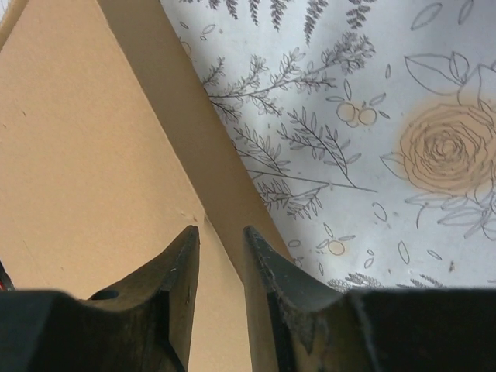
**What's the range from the camera to the box at [87, 146] (inches)? Format: JSON**
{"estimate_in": 7.4}

**In order to align with the box at [87, 146], should the arm translate left or right? Format: JSON**
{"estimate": "left"}

